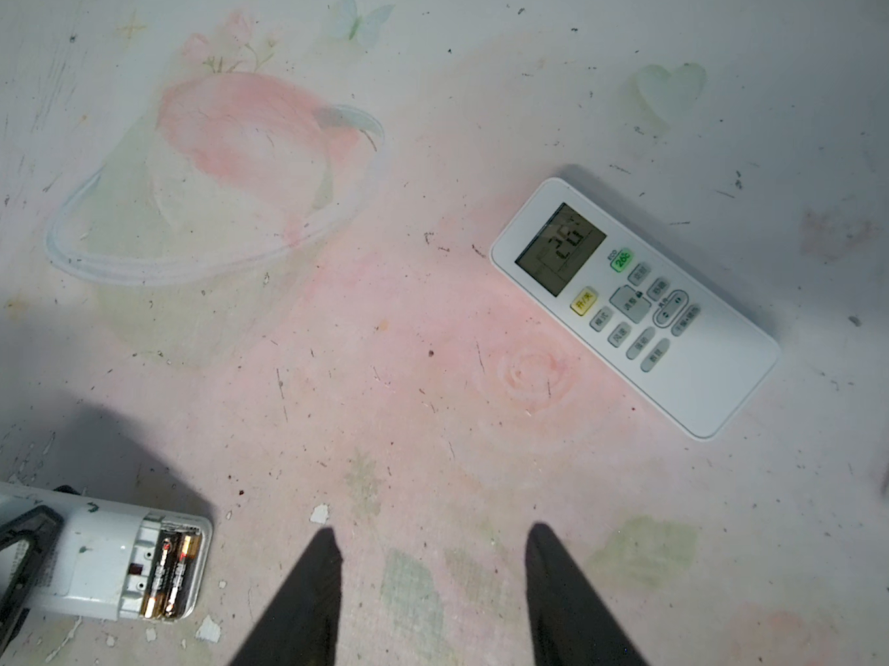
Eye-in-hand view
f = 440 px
Operator: Give me the width of the white remote control, please.
Robot: 5.3 cm
Operator: Give the depth of the white remote control relative to the camera.
Robot: 20.2 cm
